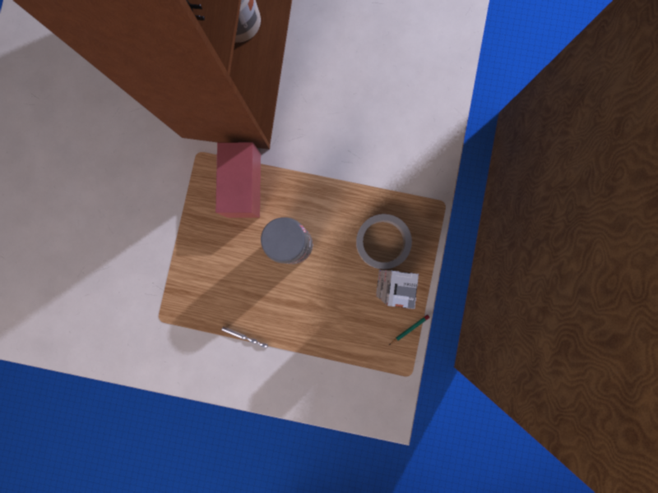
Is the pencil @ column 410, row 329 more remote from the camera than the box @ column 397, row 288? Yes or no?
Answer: Yes
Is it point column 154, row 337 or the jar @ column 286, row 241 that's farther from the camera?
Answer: point column 154, row 337
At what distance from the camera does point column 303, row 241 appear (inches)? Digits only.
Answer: 23.4
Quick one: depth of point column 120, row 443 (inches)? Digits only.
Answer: 62.3
